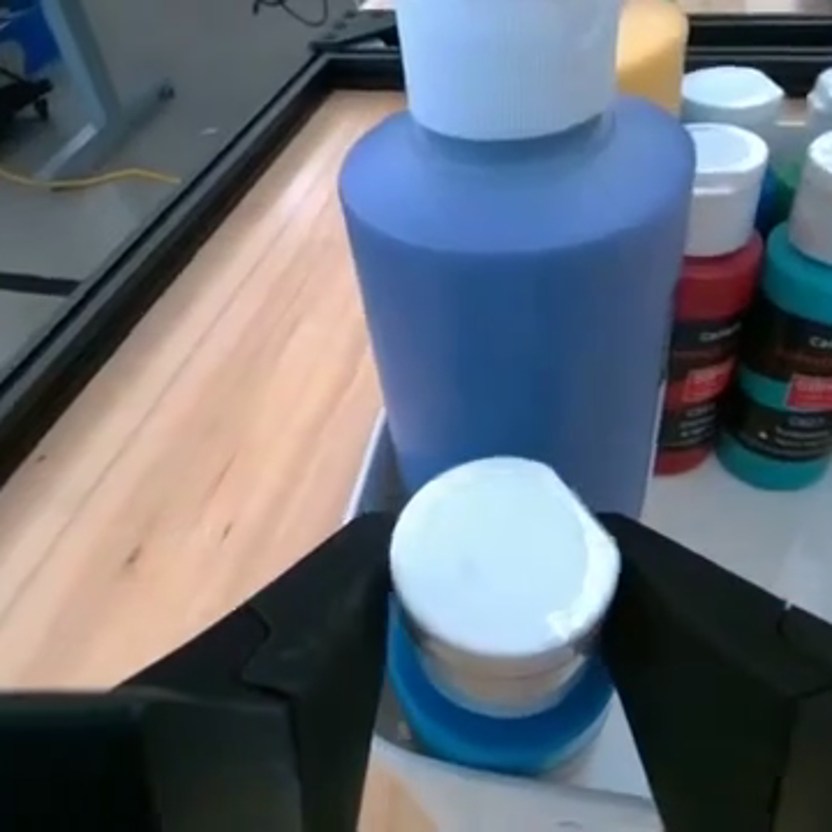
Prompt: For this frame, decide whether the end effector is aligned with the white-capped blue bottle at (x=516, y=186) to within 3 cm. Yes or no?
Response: no

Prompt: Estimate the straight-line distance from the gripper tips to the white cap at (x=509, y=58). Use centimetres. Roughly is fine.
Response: around 7 cm

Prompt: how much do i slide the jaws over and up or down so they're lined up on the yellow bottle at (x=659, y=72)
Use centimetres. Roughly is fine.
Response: right 3 cm; up 7 cm

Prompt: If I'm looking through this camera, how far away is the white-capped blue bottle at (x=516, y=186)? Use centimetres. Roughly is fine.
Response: around 9 cm

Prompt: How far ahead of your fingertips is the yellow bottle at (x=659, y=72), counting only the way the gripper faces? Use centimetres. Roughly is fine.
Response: around 5 cm

